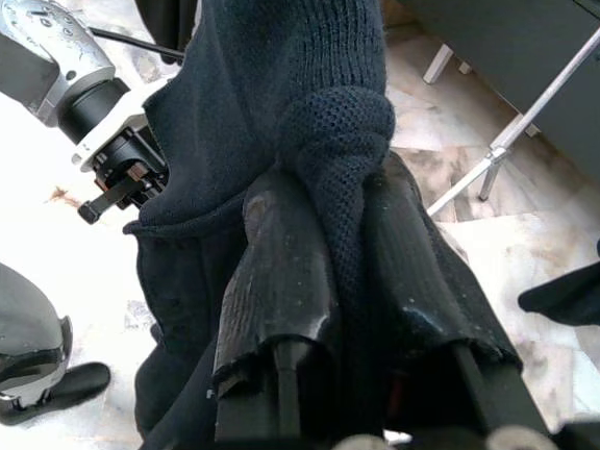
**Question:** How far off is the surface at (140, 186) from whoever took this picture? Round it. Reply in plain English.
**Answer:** From the lens, the surface at (140, 186) is about 0.27 meters away.

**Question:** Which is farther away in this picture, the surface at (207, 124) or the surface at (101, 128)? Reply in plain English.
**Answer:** Between the surface at (207, 124) and the surface at (101, 128), the one lying at greater depth is the surface at (101, 128).

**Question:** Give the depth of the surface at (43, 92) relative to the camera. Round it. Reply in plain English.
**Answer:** The photo places the surface at (43, 92) at a depth of 0.27 meters.

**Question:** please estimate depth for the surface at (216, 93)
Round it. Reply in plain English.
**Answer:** From the look of it, the surface at (216, 93) is 0.12 meters from the camera.

